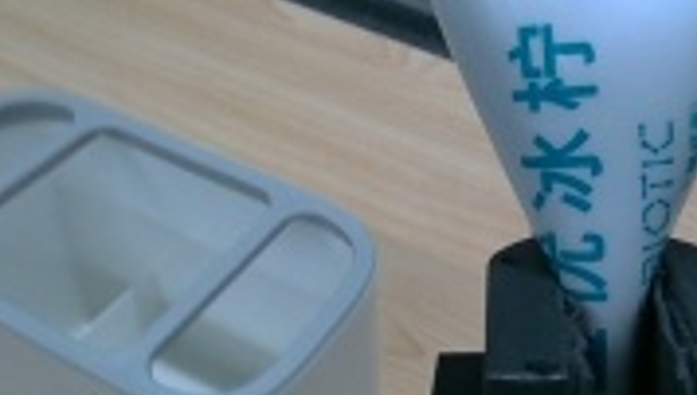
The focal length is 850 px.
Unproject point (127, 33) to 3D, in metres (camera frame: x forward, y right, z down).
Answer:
(0.539, -0.124, -0.095)

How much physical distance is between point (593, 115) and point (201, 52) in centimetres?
45.7

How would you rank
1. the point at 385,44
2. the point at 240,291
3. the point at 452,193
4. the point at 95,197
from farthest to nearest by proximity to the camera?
the point at 385,44 → the point at 452,193 → the point at 95,197 → the point at 240,291

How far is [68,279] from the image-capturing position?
31.3 cm

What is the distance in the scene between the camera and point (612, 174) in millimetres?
84

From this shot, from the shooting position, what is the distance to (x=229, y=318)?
257 millimetres

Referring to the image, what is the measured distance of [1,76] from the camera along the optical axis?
0.513m

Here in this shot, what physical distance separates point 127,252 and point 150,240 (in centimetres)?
1.2

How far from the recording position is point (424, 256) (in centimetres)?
39.3

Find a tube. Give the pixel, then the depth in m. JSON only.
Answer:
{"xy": [620, 21], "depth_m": 0.078}

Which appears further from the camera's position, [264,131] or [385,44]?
[385,44]

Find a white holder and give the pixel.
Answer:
(119, 318)

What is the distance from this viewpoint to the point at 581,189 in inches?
3.35

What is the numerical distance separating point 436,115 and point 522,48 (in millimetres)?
388

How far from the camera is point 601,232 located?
0.086 meters

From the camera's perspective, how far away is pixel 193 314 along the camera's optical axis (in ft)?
0.764

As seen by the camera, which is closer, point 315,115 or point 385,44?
point 315,115

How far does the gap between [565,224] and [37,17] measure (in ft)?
1.703

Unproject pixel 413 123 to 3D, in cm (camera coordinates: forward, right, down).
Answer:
(46.3, 3.6, -4.0)
